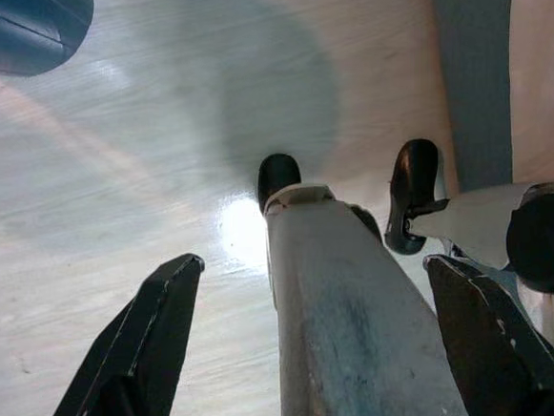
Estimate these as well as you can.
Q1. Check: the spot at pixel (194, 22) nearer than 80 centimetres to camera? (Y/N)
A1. Y.

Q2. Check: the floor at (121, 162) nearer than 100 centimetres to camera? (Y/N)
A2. Y.

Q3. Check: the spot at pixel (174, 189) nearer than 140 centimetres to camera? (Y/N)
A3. Y.

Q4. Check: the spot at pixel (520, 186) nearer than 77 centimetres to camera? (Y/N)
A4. Y.

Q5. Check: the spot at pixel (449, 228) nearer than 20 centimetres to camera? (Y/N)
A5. N.

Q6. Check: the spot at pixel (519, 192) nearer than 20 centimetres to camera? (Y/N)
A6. N.

